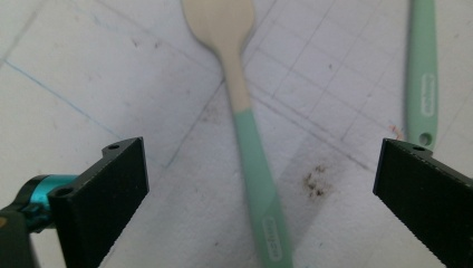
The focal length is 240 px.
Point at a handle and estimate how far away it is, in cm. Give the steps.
Position in the image: (421, 83)
Opposite edges: (407, 75), (436, 75)
Apparent size = 436 - 407 = 29 px
Physical size ≈ 1.6 cm
Distance from the camera = focal length × physical size / apparent size = 240 × 1.6 / 29 = 13.2 cm
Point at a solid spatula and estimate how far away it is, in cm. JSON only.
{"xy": [221, 19], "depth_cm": 14.9}
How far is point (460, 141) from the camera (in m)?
0.138
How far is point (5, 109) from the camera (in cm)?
15.1
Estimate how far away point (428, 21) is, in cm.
13.9
